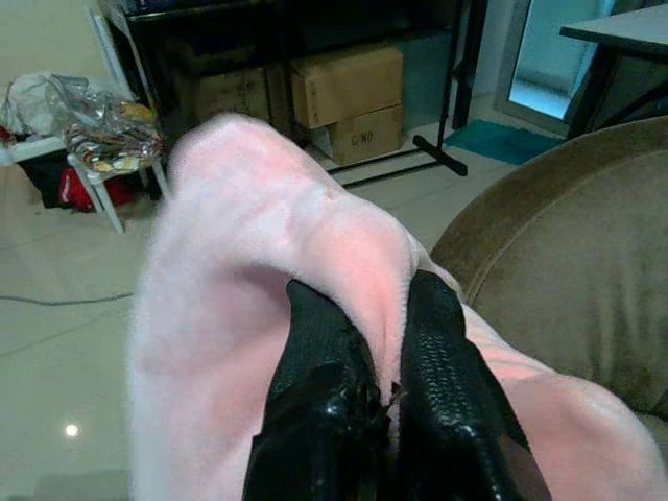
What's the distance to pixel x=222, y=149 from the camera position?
roughly 0.150 m
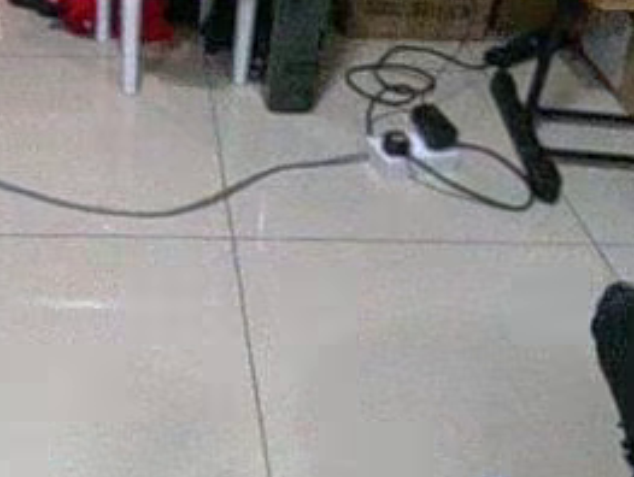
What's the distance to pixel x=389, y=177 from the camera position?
roughly 1.570 m
